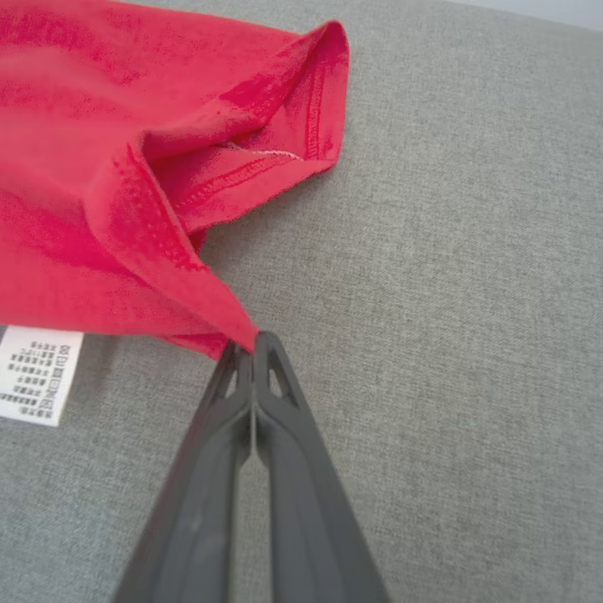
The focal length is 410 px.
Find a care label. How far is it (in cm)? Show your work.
Position in the image: (23, 390)
Opposite edges: (15, 417), (37, 328)
Apparent span = sqrt((37 - 15)**2 + (417 - 328)**2) = 92 px
Real span ~ 2.9 cm
Distance from the camera = focal length * real span / apparent span = 410 * 2.9 / 92 = 12.9 cm
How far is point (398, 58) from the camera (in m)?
0.213
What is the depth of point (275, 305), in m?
0.147
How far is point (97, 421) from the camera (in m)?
0.133
